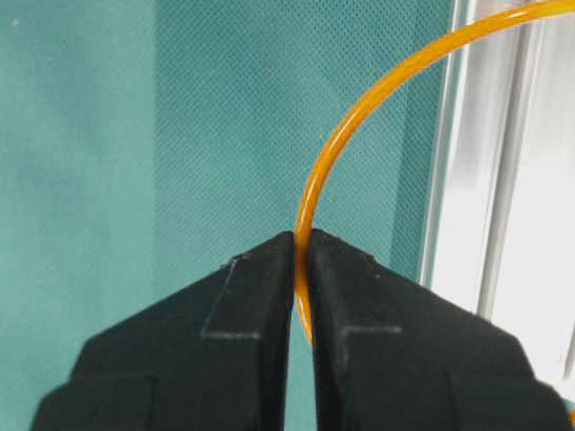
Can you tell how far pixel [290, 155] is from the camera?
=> 22.8 cm.
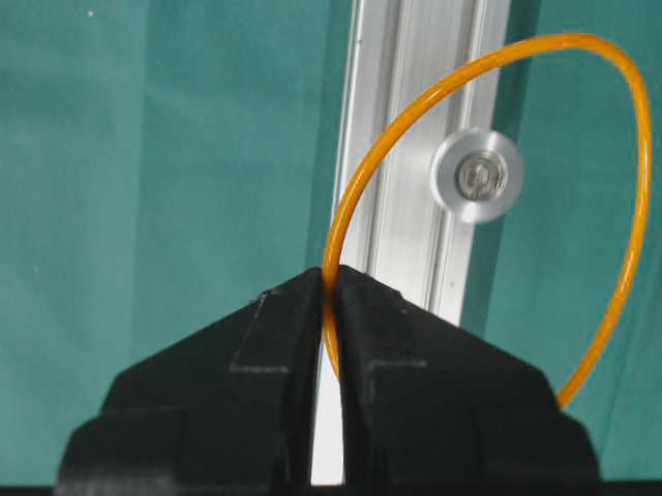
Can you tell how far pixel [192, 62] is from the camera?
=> 29.0 cm.
